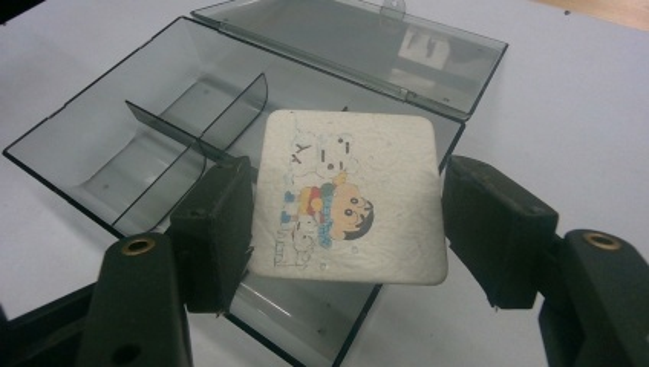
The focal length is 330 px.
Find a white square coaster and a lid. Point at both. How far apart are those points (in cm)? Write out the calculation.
White square coaster: pixel (348, 225), depth: about 8.7 cm
Lid: pixel (410, 57), depth: about 23.8 cm
Offset in the image plane: about 11.6 cm
Depth offset = 23.8 - 8.7 = 15.1 cm
Distance = sqrt(offset in the image plane^2 + depth offset^2) = sqrt(11.6^2 + 15.1^2) = 19.0 cm
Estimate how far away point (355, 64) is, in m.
0.24
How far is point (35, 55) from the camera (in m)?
0.27
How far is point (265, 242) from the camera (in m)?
0.09
